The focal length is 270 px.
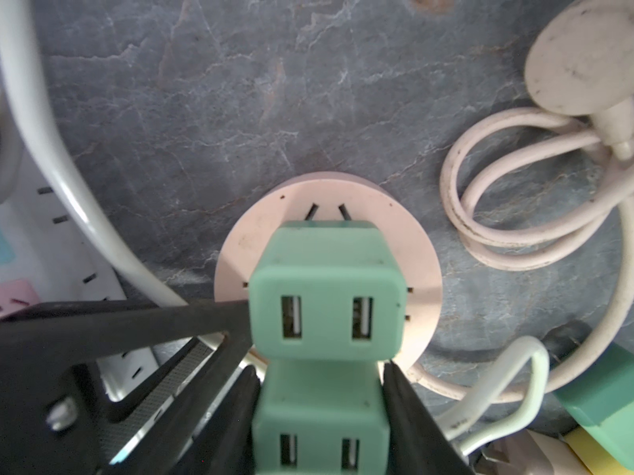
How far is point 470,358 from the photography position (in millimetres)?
163

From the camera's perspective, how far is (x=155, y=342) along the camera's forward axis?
86 millimetres

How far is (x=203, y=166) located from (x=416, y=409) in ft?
0.421

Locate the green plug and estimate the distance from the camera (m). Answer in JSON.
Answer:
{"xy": [321, 411], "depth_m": 0.071}

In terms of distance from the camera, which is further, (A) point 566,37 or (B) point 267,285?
(A) point 566,37

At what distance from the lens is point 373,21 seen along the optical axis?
11.4 cm

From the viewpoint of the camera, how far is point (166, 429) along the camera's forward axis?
0.085 metres

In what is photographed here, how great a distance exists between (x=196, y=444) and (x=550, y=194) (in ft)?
0.568

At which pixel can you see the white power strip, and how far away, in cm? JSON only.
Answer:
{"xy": [37, 263], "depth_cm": 11.8}

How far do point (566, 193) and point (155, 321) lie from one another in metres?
0.187

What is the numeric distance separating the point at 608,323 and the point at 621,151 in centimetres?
8.6

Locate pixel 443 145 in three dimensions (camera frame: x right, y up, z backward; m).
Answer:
(0.061, 0.041, -0.127)

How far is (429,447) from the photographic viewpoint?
0.066 meters

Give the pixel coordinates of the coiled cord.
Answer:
(511, 254)

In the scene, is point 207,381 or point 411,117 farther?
point 411,117

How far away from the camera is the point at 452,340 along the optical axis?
0.159m

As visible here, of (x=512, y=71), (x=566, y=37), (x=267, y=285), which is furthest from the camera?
(x=512, y=71)

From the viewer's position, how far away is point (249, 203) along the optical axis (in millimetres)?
137

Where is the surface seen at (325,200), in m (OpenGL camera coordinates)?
(0.004, 0.014, -0.107)

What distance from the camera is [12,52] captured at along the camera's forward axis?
0.225 ft
